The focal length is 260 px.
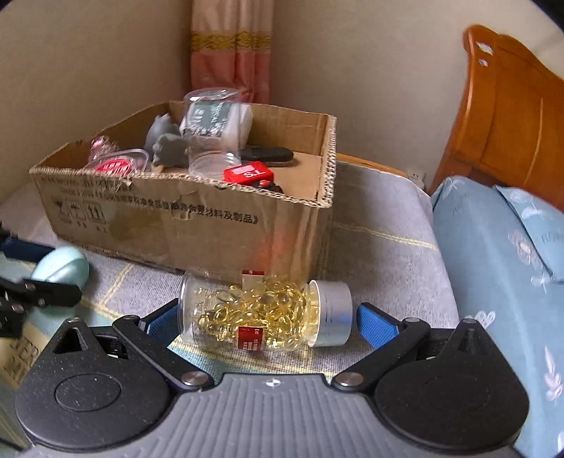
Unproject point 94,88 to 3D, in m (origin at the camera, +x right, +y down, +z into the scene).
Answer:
(-0.368, -0.319, 0.380)

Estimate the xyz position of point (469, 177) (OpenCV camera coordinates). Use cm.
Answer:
(69.3, -22.8, 71.4)

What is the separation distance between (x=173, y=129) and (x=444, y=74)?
987 mm

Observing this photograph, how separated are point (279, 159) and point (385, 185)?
15.2 centimetres

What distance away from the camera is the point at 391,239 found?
24.7 centimetres

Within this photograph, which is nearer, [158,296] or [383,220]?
[158,296]

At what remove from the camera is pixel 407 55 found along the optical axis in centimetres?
68.2

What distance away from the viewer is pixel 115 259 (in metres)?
0.191

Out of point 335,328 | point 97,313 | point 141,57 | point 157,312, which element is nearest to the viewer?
point 157,312

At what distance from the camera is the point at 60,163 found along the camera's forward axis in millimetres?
184

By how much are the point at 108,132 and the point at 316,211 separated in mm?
263

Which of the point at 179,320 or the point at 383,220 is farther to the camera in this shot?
the point at 383,220

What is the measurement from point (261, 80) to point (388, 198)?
2.070ft

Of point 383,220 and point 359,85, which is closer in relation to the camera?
point 383,220

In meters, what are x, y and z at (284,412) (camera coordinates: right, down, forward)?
(0.002, 0.035, 0.046)

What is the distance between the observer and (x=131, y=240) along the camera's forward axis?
17.3cm

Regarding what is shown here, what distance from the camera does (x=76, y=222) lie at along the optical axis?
0.573 feet

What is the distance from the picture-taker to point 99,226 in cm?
17.1

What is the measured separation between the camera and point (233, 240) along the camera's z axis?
152 millimetres

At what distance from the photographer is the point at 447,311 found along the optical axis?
0.593 feet

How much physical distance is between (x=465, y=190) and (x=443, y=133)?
1.108 feet

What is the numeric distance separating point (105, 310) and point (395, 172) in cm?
41.7

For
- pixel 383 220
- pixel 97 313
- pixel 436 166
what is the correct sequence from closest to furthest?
pixel 97 313 → pixel 383 220 → pixel 436 166
